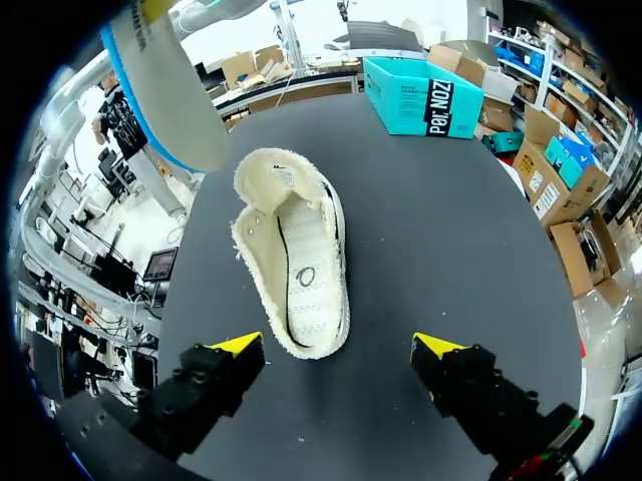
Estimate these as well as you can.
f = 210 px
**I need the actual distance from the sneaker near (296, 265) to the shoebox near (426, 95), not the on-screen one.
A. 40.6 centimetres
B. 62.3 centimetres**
A. 40.6 centimetres

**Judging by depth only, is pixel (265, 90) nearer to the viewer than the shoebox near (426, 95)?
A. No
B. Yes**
A. No

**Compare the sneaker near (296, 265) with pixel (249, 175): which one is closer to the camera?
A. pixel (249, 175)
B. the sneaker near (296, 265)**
A. pixel (249, 175)

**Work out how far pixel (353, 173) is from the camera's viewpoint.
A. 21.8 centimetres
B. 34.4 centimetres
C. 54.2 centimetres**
B. 34.4 centimetres

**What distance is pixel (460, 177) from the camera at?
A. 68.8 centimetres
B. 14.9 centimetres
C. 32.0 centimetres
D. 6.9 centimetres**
C. 32.0 centimetres

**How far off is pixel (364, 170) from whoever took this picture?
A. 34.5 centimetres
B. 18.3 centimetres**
A. 34.5 centimetres

